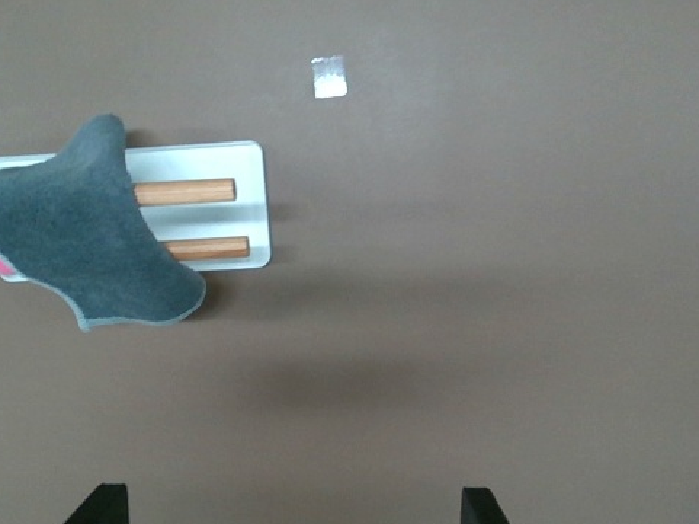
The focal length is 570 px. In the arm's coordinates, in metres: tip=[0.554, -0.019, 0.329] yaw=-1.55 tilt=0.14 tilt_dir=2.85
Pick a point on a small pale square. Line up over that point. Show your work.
Small pale square: at (330, 77)
Spot straight below the gripper: (337, 271)
Offset right in the image: about -0.004 m
Offset up in the image: about 0.160 m
Image right, in the arm's axes = (cos(yaw), sin(yaw)) = (cos(-1.55), sin(-1.55)) = (0.021, -1.000)
Image up, in the arm's axes = (-sin(yaw), cos(yaw)) = (1.000, 0.021)
Move = offset right * image right + offset up * image up = -0.004 * (0.021, -1.000) + 0.160 * (1.000, 0.021) = (0.160, 0.007) m
New position = tip + move = (0.554, -0.019) + (0.160, 0.007) = (0.714, -0.012) m
Length of the move = sqrt(0.160^2 + 0.007^2) = 0.160 m
Lined up before the move (within 0.02 m)? 0.160 >= 0.02, so no
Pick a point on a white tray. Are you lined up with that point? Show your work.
White tray: at (212, 157)
Spot straight below the gripper: (337, 271)
Offset right in the image: about -0.103 m
Offset up in the image: about 0.098 m
Image right, in the arm's axes = (cos(yaw), sin(yaw)) = (cos(-1.55), sin(-1.55)) = (0.021, -1.000)
Image up, in the arm's axes = (-sin(yaw), cos(yaw)) = (1.000, 0.021)
Move = offset right * image right + offset up * image up = -0.103 * (0.021, -1.000) + 0.098 * (1.000, 0.021) = (0.096, 0.105) m
New position = tip + move = (0.554, -0.019) + (0.096, 0.105) = (0.650, 0.086) m
Length of the move = sqrt(0.096^2 + 0.105^2) = 0.142 m
Lined up (within 0.02 m)? 0.142 >= 0.02, so no
